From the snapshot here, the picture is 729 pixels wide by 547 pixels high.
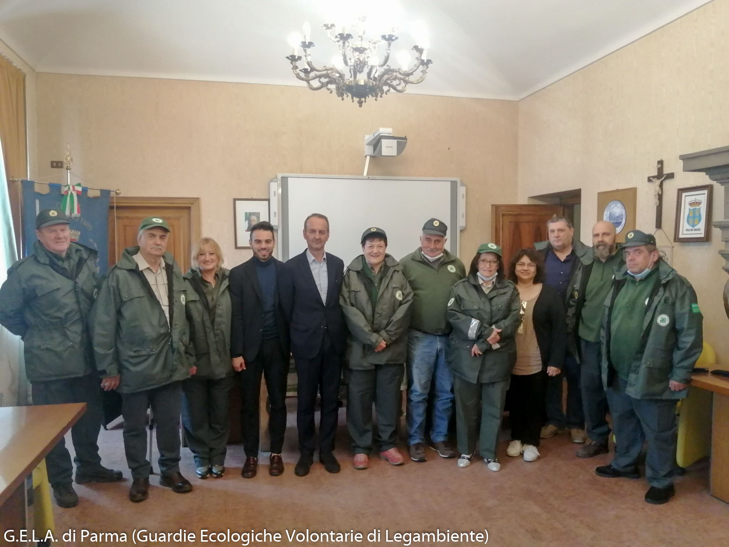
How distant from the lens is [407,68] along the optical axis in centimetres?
330

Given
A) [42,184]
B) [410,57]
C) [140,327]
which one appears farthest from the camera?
[410,57]

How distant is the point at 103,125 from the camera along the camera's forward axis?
4637 mm

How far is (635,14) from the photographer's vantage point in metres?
3.70

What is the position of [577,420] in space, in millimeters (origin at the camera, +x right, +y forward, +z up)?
(1421, 3414, -983)

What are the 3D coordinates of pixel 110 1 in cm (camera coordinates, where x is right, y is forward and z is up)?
(-209, 421, 224)

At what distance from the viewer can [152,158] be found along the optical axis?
4.73 m

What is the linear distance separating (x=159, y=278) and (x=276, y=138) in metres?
2.69

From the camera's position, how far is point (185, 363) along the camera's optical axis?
263 cm

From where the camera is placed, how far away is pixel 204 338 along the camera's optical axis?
272cm

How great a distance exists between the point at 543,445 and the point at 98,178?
14.1ft

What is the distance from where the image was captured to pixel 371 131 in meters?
5.12

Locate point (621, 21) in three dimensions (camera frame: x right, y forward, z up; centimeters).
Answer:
(193, 383, 189)

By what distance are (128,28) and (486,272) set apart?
12.4ft

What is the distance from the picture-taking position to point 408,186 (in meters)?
5.11

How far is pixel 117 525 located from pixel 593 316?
2.76 meters

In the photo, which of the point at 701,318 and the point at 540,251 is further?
the point at 540,251

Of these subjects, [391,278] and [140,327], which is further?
[391,278]

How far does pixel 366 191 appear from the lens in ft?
16.5

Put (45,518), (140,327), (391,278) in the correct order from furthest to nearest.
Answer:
(391,278) > (140,327) > (45,518)

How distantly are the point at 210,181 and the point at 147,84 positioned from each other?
1033 mm

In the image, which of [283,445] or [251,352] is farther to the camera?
[283,445]

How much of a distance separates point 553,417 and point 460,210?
2.41m
